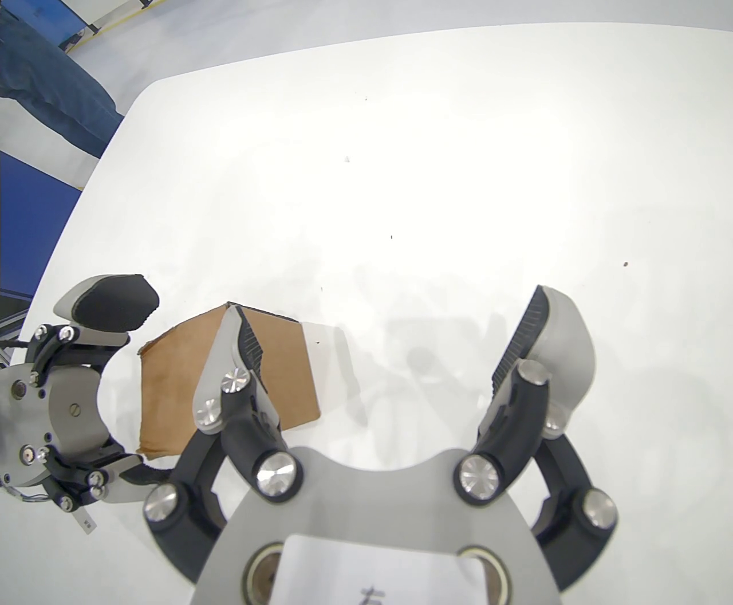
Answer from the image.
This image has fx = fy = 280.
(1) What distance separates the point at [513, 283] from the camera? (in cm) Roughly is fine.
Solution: Approximately 20 cm.
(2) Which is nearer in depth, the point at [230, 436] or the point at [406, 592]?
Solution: The point at [406, 592].
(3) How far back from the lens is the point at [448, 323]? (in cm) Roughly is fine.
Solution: Approximately 21 cm.
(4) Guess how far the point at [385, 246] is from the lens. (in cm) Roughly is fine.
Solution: Approximately 24 cm.
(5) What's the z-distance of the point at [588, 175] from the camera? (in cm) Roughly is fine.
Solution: Approximately 21 cm.
